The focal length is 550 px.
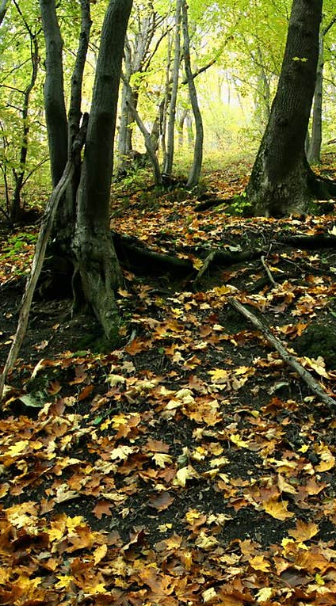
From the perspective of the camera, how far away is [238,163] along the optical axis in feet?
69.2

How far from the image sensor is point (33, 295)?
20.5 feet

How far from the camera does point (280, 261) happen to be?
666 cm

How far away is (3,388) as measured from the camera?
545 centimetres

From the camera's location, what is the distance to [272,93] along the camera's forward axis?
22.4m

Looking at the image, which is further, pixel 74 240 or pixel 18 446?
pixel 74 240

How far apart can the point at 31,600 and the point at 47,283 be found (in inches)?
144

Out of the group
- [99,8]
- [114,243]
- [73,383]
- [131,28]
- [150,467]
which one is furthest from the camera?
[131,28]

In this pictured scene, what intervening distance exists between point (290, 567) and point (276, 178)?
577 centimetres

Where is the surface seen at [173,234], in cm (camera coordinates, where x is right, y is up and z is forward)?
(10, 103, 798)

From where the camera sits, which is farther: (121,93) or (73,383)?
(121,93)

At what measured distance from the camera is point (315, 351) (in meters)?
5.23

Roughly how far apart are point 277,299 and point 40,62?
7.54 m

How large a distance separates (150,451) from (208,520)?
0.81 meters

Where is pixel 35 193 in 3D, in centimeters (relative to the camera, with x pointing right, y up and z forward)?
(-353, 301, 1501)

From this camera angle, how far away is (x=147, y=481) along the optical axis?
444 cm

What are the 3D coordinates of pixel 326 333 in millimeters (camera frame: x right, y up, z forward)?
(1540, -276, 5330)

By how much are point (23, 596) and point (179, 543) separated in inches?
36.9

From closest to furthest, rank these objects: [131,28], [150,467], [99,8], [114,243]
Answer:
[150,467]
[114,243]
[99,8]
[131,28]

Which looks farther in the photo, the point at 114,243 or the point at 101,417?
the point at 114,243

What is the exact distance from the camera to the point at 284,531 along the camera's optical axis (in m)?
3.86

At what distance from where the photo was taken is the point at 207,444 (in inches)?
183

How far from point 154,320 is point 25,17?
734cm
